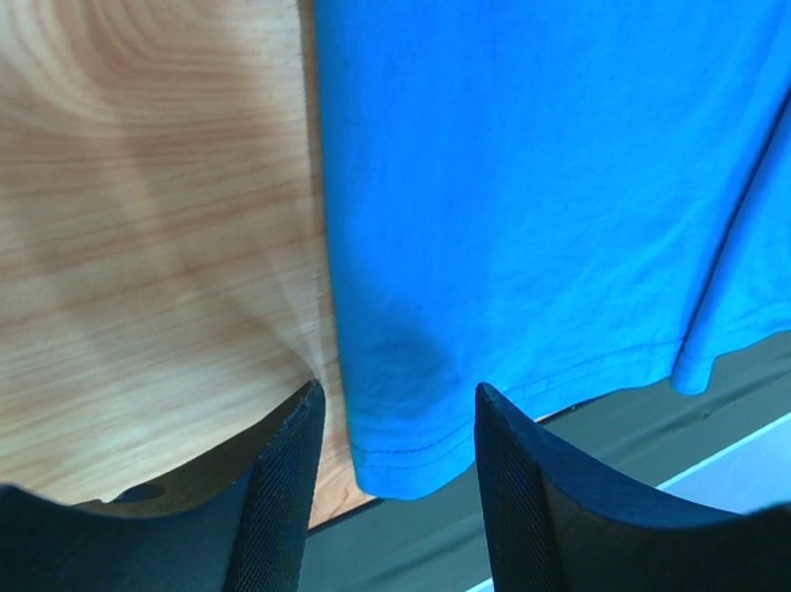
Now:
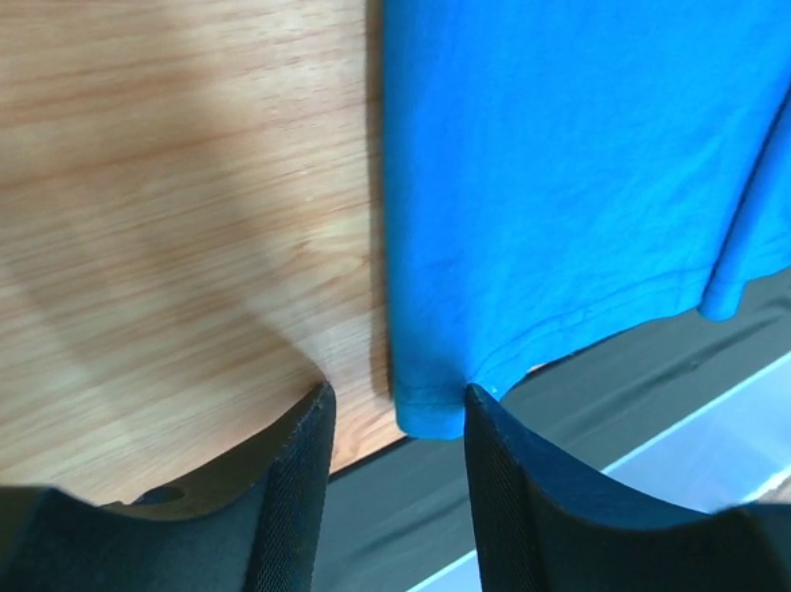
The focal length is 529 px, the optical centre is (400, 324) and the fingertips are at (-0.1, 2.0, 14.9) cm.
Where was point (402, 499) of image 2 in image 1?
[409, 536]
